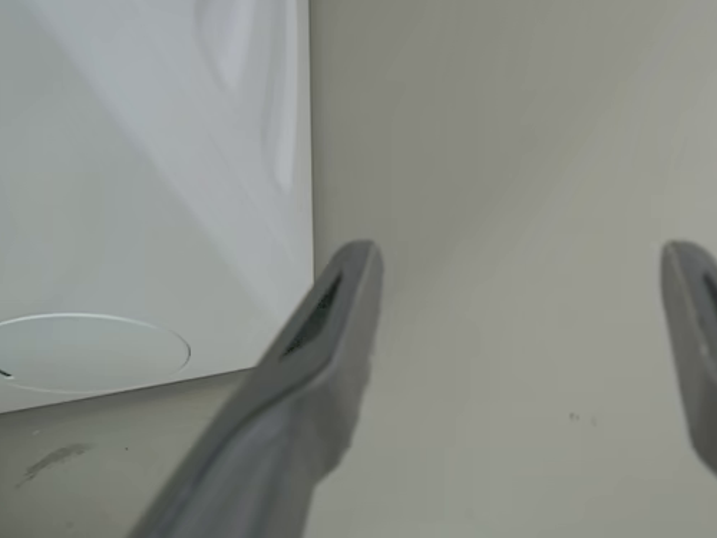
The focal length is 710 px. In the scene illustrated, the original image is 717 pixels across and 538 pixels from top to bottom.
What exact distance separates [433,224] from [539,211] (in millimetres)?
83

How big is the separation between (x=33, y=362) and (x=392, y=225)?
250 mm

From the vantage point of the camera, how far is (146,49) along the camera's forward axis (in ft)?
0.999

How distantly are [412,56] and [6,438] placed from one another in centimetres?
43.4

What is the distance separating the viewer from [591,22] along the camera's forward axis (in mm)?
622

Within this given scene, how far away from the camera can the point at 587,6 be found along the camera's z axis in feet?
2.076

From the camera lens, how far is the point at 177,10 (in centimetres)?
34.7

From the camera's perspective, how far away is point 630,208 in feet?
1.675

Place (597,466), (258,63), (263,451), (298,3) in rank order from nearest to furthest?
(263,451), (597,466), (258,63), (298,3)

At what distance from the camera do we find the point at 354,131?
622 millimetres

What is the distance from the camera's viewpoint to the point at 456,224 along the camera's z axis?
0.545 m

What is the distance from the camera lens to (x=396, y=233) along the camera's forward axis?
0.554 m

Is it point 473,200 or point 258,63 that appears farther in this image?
point 473,200

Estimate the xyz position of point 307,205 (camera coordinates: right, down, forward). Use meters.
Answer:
(-0.037, -0.048, 0.546)

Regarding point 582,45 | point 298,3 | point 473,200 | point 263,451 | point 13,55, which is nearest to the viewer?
point 263,451

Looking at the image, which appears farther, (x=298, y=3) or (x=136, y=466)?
(x=298, y=3)

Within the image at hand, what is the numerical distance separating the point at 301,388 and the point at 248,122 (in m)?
0.369

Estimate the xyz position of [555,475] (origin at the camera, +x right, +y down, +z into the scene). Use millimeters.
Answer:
(120, 127, 429)

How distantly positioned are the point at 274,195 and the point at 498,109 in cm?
23.6

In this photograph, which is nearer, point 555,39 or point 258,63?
point 258,63

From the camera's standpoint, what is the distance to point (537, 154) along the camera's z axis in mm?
559

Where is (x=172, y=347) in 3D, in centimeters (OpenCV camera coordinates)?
(-10.6, 4.5, 45.0)

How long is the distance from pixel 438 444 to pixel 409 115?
291mm
